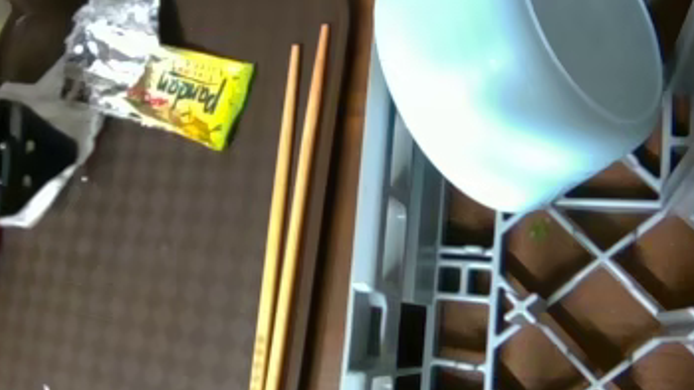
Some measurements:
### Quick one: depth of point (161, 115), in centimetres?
around 38.6 cm

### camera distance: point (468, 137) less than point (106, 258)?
yes

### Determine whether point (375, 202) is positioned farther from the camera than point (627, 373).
no

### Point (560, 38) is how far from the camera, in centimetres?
around 22.2 cm

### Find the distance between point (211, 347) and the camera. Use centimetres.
around 36.0 cm

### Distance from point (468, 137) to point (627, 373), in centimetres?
around 14.3 cm

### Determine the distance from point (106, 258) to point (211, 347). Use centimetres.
around 9.7 cm

